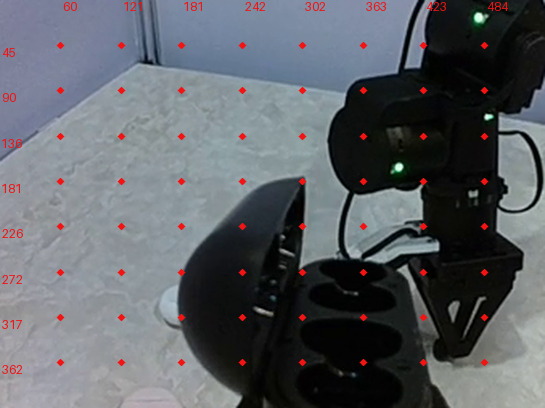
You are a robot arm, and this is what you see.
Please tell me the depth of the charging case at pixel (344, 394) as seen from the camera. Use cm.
8.1
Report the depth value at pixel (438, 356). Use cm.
42.3
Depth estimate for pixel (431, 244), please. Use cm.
38.1
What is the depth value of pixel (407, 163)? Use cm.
32.5
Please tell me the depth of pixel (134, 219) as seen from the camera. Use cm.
59.1
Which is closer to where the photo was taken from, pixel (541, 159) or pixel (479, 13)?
pixel (479, 13)
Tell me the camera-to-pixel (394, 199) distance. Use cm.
60.0
